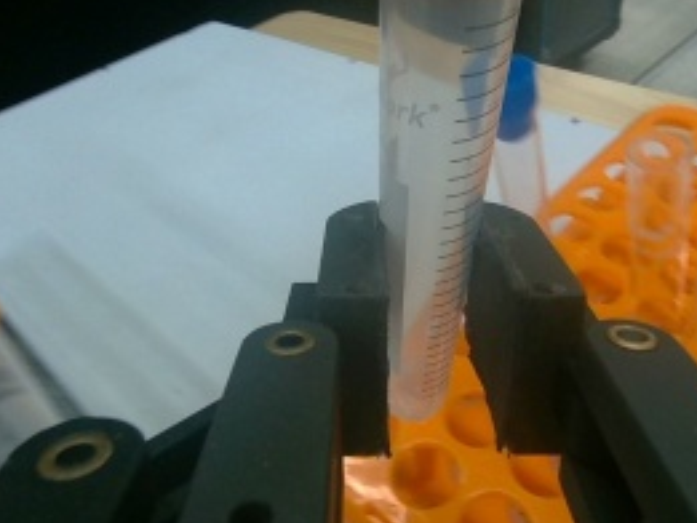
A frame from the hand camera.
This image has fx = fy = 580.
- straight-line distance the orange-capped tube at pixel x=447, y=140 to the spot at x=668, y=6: 254.1 cm.
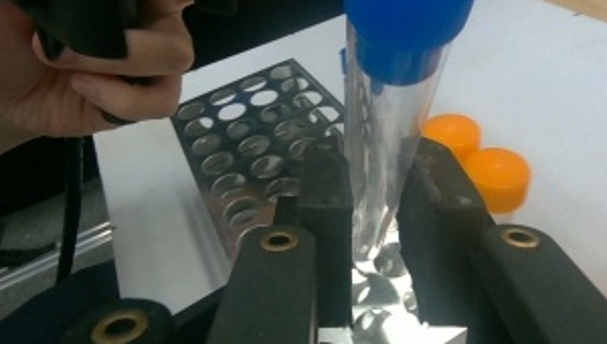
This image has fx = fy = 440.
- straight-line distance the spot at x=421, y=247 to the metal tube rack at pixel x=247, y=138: 19.8 cm.
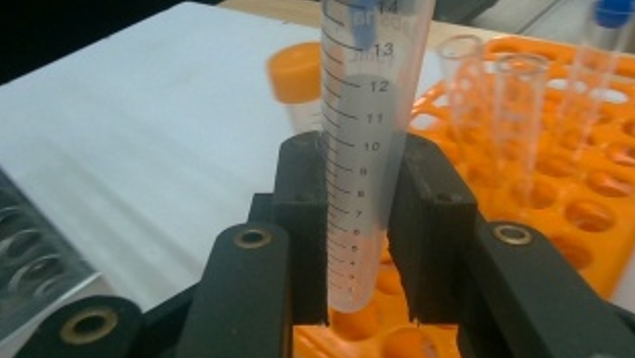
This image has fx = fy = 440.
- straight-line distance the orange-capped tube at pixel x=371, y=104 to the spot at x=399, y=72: 0.7 cm.
